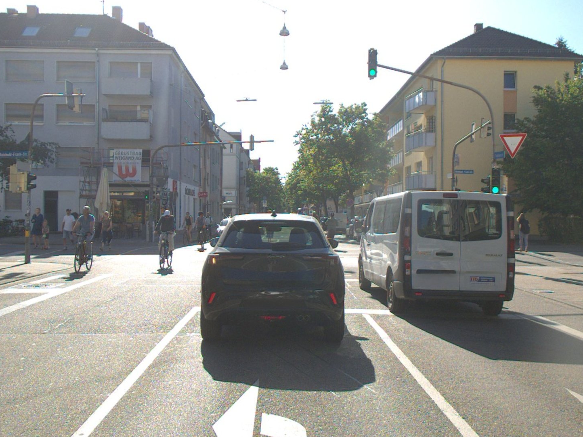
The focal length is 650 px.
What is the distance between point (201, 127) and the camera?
6355cm

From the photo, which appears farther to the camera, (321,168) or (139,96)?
(321,168)

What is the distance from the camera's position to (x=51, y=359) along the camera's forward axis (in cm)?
699

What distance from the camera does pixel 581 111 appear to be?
3833 centimetres

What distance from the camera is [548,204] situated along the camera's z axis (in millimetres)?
39730

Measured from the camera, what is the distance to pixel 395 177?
66.3 metres

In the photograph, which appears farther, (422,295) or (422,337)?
(422,295)

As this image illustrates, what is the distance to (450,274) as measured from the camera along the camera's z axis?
993cm

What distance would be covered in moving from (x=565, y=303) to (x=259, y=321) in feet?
25.3

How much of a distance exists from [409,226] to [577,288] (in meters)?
6.81

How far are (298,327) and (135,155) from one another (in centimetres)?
3538

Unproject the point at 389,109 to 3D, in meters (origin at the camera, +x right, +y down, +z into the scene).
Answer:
(10.00, -10.58, 66.25)

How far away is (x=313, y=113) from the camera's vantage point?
5552 cm

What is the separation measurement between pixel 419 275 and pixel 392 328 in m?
1.27

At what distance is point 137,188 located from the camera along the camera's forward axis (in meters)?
44.6

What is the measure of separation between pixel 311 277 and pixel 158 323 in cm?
302

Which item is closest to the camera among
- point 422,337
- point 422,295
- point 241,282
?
point 241,282

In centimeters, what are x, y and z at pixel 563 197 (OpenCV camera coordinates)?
(1587, -117, 3797)

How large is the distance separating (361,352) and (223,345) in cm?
161

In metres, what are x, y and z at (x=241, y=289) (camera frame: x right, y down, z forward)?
(-0.58, 0.78, 7.49)

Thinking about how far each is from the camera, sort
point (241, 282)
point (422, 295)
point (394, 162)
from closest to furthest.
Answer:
point (241, 282) → point (422, 295) → point (394, 162)

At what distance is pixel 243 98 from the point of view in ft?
147

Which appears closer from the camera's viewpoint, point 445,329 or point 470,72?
point 445,329
